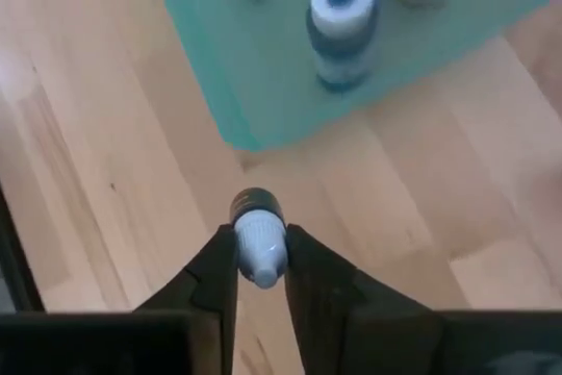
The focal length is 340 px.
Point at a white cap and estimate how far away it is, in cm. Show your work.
Pixel: (259, 224)
Opposite edges: (257, 209), (265, 288)
Apparent size = sqrt((265 - 257)^2 + (288 - 209)^2) = 79 px
True size ≈ 2.3 cm
Distance = focal length * true size / apparent size = 340 * 2.3 / 79 = 9.9 cm
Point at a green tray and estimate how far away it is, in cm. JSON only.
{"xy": [244, 35], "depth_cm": 26.0}
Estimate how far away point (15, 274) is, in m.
0.327
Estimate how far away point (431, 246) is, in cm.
21.8
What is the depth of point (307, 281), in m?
0.084
